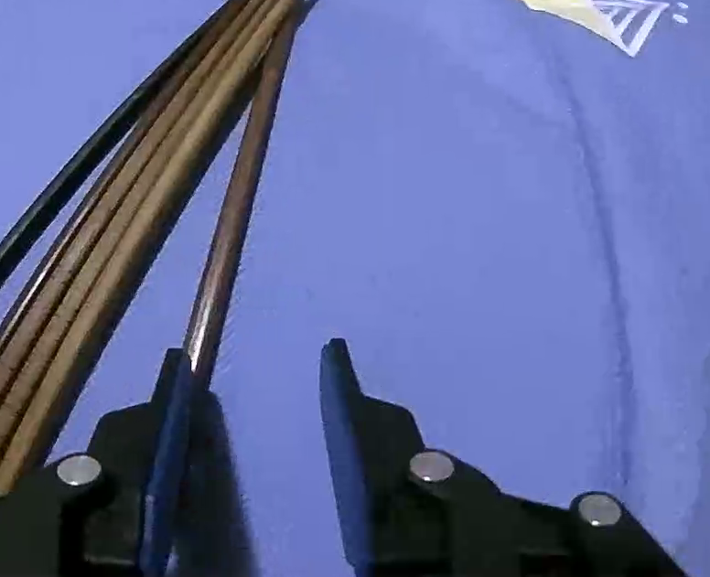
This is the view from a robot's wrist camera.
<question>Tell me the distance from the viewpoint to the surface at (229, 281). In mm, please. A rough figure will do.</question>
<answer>Maybe 147 millimetres.</answer>
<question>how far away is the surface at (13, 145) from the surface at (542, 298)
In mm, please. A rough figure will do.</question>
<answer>Estimated: 180 millimetres.</answer>
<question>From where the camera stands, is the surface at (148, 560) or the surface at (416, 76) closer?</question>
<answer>The surface at (148, 560), it seems.</answer>
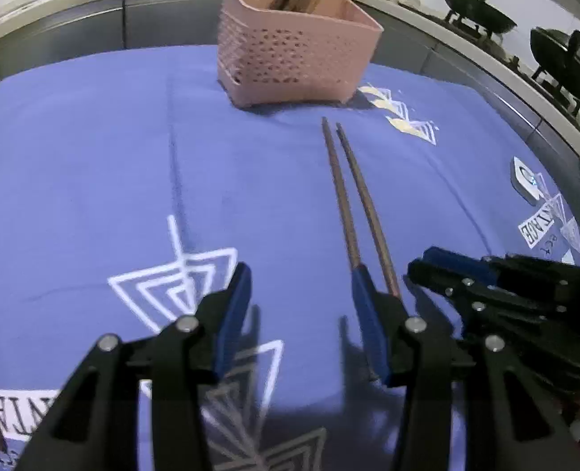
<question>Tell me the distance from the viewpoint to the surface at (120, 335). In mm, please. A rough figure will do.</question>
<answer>Maybe 128 millimetres.</answer>
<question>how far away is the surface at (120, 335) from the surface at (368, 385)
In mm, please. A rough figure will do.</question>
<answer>Estimated: 148 millimetres.</answer>
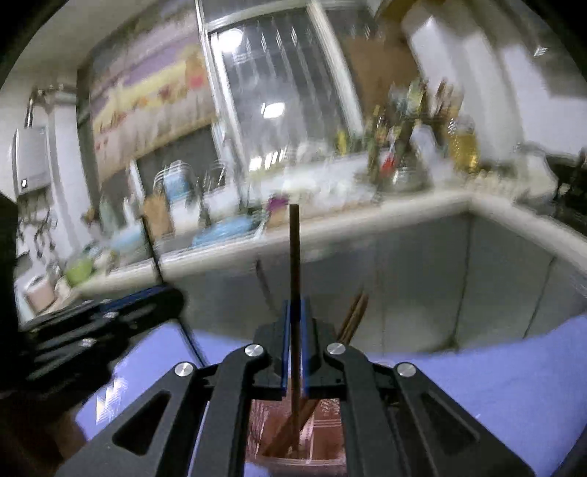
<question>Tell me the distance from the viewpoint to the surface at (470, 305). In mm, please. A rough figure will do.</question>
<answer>Maybe 689 millimetres.</answer>
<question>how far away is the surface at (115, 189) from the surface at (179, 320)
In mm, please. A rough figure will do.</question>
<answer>Estimated: 1683 millimetres.</answer>
